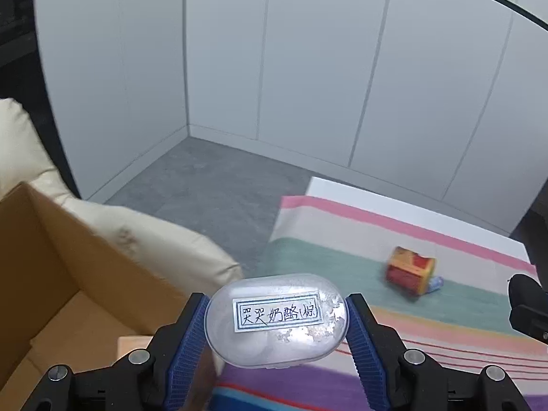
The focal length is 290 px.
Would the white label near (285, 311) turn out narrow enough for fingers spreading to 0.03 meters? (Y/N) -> Y.
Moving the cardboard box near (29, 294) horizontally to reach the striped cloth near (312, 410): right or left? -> right
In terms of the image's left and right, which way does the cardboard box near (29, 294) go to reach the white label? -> right
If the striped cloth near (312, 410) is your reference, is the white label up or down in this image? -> up
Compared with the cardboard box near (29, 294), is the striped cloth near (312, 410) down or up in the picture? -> down
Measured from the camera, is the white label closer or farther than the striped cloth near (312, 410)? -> closer
